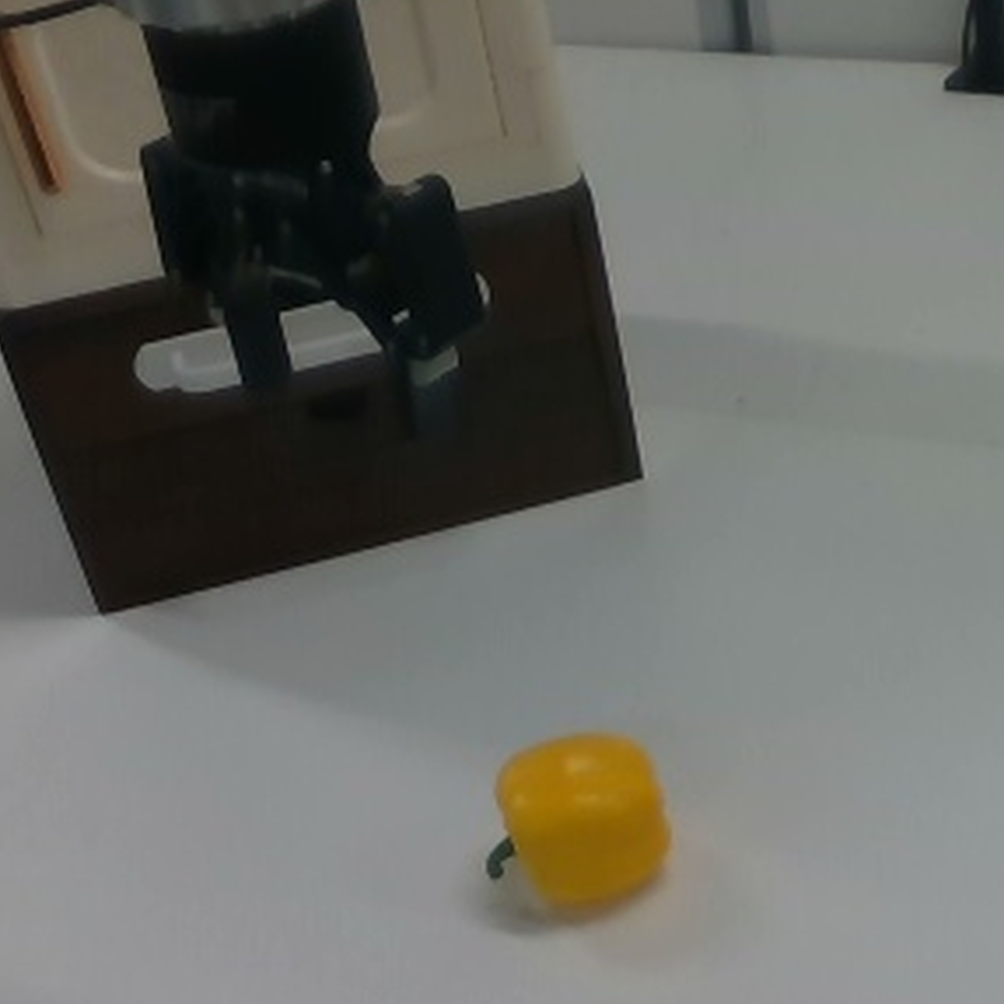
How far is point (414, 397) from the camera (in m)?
0.798
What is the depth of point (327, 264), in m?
0.773
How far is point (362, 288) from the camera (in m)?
0.775
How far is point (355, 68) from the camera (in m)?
0.754
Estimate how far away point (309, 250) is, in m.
0.774
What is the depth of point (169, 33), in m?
0.753
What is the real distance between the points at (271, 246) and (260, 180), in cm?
2.8
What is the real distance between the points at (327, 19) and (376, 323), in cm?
11.0
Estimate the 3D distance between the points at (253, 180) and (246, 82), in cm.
6.0
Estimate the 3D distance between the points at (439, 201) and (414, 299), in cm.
3.6
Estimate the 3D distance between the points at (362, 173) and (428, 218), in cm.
3.3
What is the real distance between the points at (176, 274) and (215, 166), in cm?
10.3
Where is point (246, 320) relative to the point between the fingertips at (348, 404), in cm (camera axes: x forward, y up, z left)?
0.5, 3.4, 4.1
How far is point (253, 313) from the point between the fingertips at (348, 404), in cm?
5.4
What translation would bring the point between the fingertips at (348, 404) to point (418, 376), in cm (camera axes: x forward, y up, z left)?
-4.9, 0.8, -3.5
